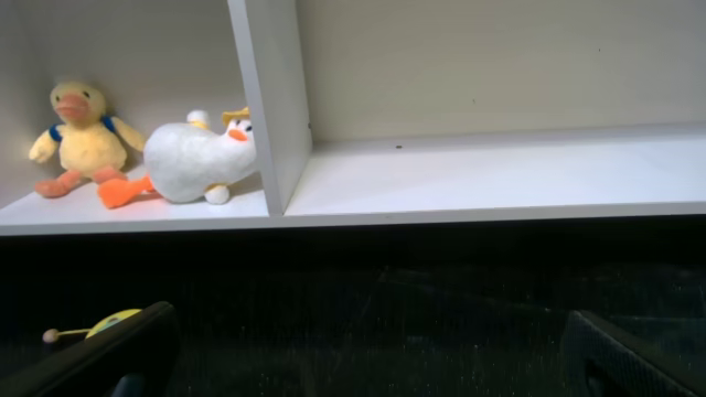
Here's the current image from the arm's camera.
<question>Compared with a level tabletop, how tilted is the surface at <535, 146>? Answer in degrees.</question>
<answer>0</answer>
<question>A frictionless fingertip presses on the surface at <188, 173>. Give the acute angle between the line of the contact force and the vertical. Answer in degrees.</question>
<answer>88</answer>
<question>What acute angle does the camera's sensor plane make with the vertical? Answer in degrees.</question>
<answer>28</answer>
